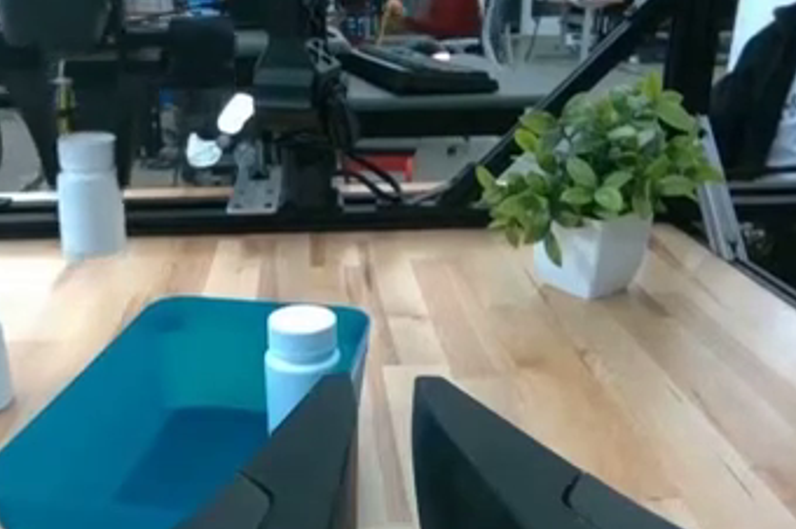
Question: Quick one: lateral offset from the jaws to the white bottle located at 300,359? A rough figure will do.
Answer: 2 centimeters left

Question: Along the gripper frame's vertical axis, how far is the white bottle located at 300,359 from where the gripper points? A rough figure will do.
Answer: 10 centimeters down

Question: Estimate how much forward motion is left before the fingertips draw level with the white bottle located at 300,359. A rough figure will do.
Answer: about 22 centimeters

